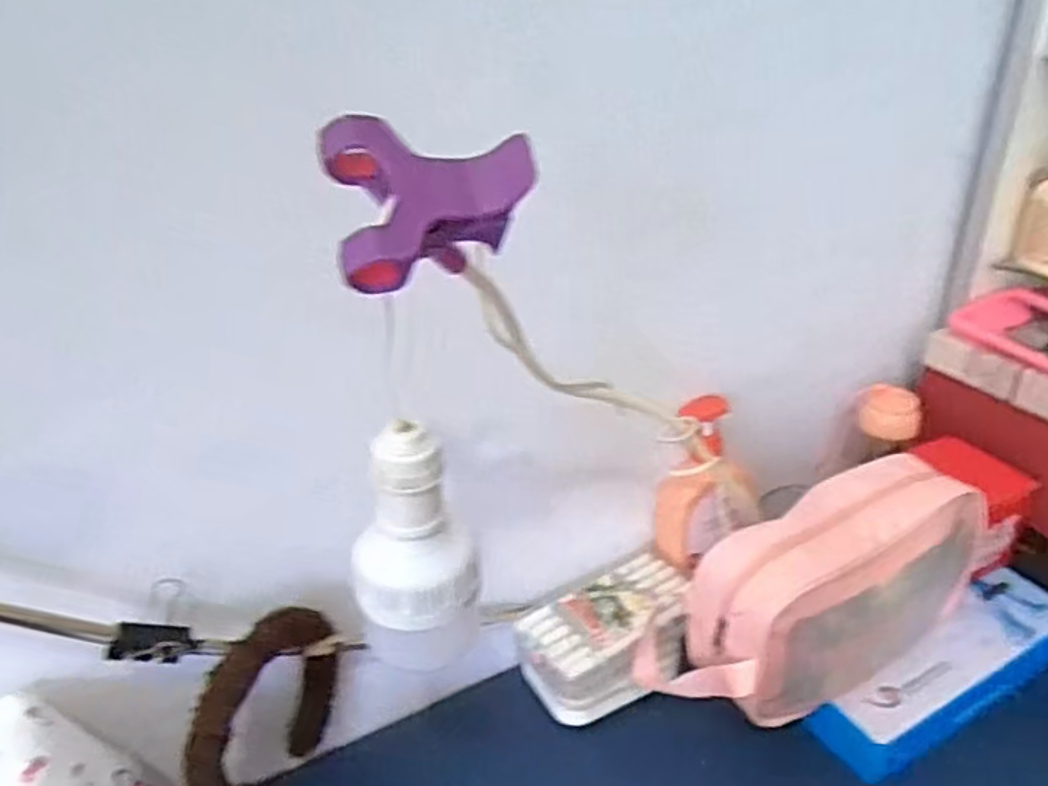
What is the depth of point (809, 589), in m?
0.633
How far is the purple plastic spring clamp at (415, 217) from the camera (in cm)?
35.4
